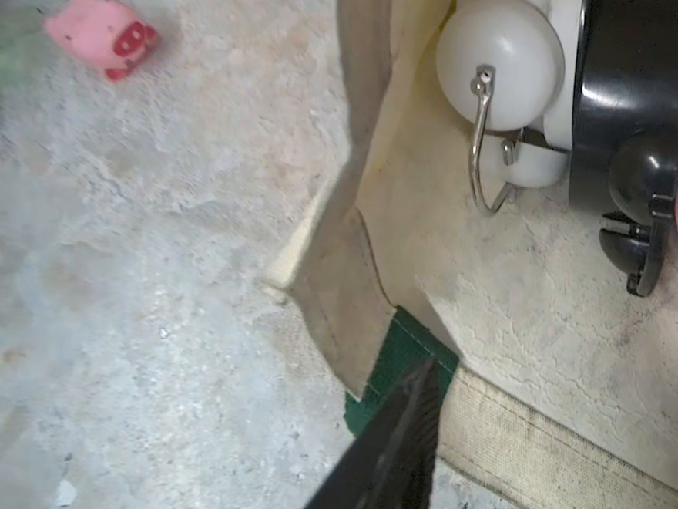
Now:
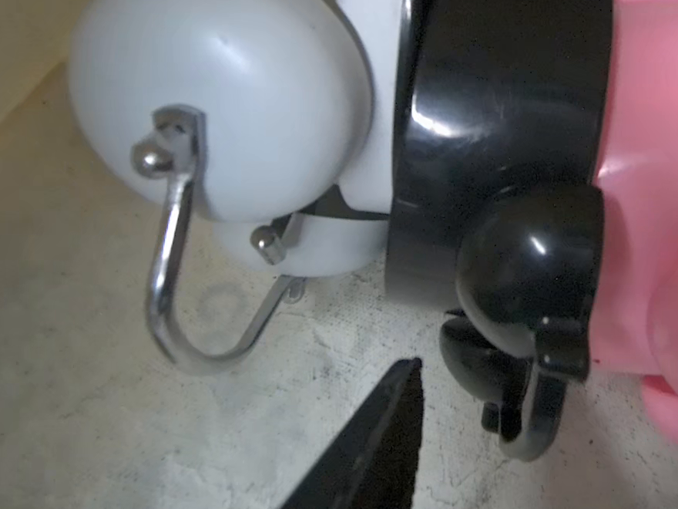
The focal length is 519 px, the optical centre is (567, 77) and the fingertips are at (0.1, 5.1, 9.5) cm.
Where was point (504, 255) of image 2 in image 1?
[635, 165]
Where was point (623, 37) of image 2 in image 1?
out of view
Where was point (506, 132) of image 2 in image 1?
[631, 104]
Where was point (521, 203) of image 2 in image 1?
[643, 139]
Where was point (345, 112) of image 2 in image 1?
[553, 72]
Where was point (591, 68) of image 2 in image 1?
[677, 71]
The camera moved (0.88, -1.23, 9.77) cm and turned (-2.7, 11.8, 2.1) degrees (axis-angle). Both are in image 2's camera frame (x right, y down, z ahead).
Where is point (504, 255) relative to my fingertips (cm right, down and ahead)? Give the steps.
In image 1: (635, 165)
Lens distortion: small
With the camera's turn undone = (635, 165) rotated by (2.7, -11.8, -2.1) degrees = (530, 139)
Parallax in y = 139 - 255 = -116 px
Pixels from centre = 139 - 77 = 62 px
Depth = (focal length * move down - pixels from centre * move ahead) / parallax = (519 * (-1.23) - 62 * 9.77) / (-116) = (-638.37 - 605.74) / (-116) = -1244.11 / (-116) = 10.7 cm
Right of the camera ~ -1.3 cm
Down from the camera ~ 3.4 cm
Offset = (right, down, depth) - fingertips = (-1.3, 3.4, 10.7) - (0.1, 5.1, 9.5) = (-1.4, -1.7, 1.2) cm
Is that point where the fingertips would close? no
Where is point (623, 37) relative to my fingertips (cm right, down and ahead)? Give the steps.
In image 1: out of view, so can't triangulate
Depth ~ 12.0 cm
Right of the camera = (x - centre x) * depth / focal length = (623 - 567) * 12.0 / 519 = 1.3 cm
Down from the camera = (y - centre y) * depth / focal length = (37 - 77) * 12.0 / 519 = -0.9 cm
Offset = (right, down, depth) - fingertips = (1.3, -0.9, 12.0) - (0.1, 5.1, 9.5) = (1.2, -6.0, 2.5) cm
Is that point where the fingertips would close? no
